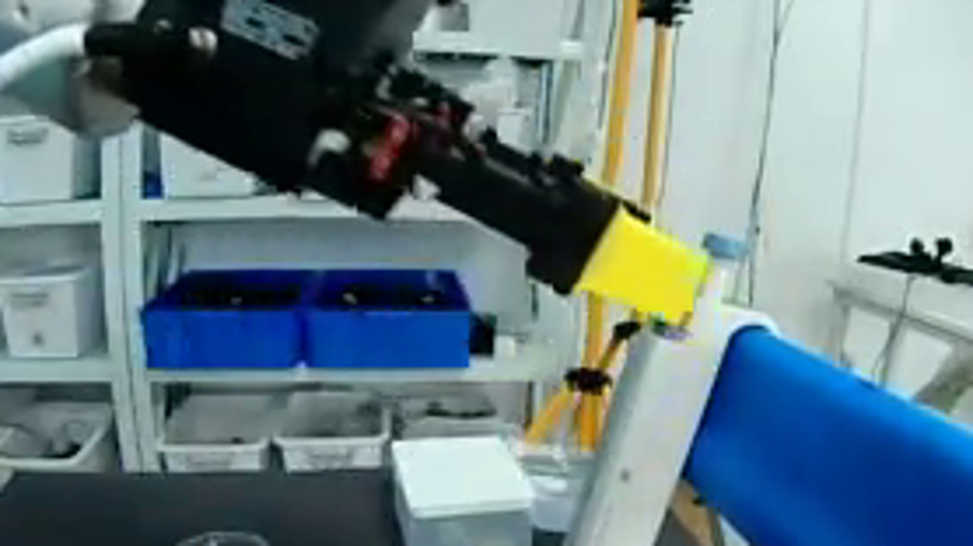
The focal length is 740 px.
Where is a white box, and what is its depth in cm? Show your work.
Location: (460, 484)
Endpoints: (396, 510), (529, 498)
Span in pixels = √((529 - 396)² + (510 - 498)²) = 134 px
True span ≈ 10.5 cm
Depth = focal length × true span / span in pixels = 740 × 10.5 / 134 = 58.0 cm
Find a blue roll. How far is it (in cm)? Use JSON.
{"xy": [887, 516], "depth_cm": 19.5}
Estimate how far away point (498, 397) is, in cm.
242.3
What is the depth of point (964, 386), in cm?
289.8
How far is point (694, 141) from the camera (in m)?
2.475
